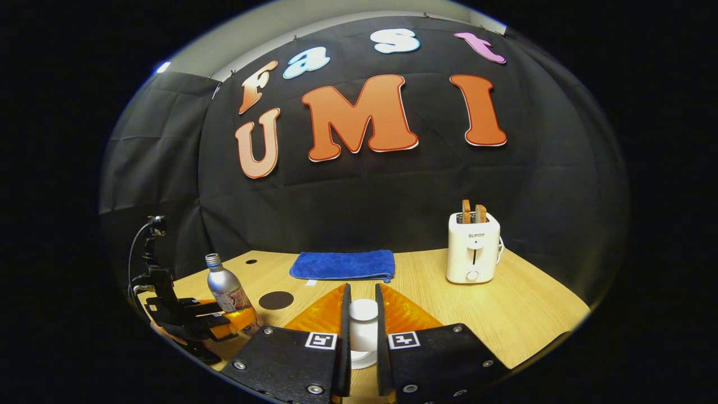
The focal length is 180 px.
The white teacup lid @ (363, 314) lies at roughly 0.11 metres from the camera.
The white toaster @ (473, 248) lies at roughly 0.32 metres from the camera.
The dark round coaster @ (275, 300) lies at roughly 0.38 metres from the camera.
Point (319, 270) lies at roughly 0.52 metres from the camera.
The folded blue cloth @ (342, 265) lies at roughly 0.55 metres from the camera.
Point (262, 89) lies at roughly 0.59 metres from the camera.
